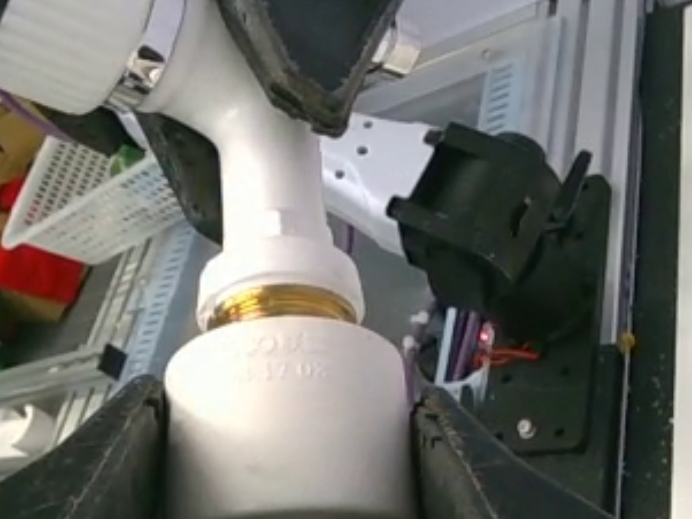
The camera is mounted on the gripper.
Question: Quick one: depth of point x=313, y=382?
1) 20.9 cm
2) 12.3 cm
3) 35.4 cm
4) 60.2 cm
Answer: 2) 12.3 cm

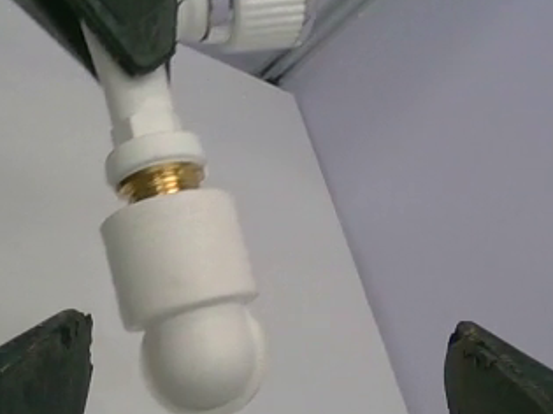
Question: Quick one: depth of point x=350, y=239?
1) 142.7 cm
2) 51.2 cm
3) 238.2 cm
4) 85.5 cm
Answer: 4) 85.5 cm

